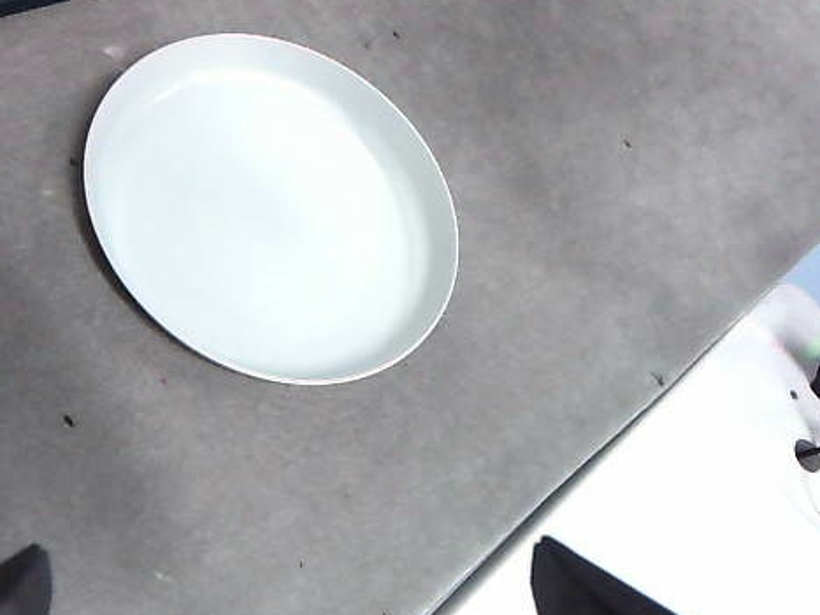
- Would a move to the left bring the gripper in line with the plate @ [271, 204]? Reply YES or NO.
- YES
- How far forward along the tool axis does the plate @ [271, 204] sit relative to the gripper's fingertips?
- 292 millimetres
